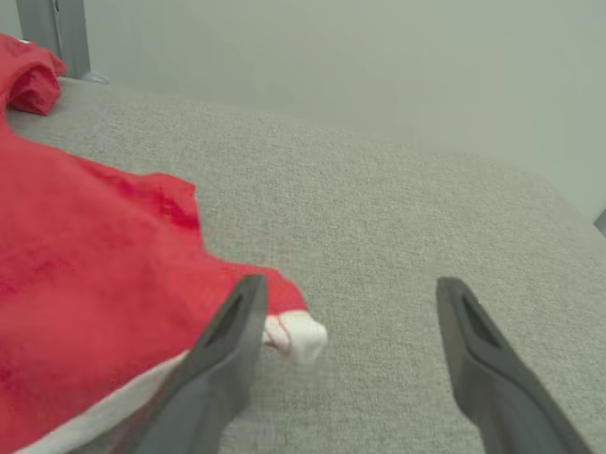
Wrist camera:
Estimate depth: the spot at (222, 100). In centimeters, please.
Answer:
Around 64.3cm.
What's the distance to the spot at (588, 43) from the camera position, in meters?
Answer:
It's about 0.617m away.
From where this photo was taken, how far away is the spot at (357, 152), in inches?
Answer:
Its depth is about 13.3in.
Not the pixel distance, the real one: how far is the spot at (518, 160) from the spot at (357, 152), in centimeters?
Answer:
52.3cm
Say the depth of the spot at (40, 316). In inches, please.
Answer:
It's 6.1in away.
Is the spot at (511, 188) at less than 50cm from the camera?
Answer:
Yes
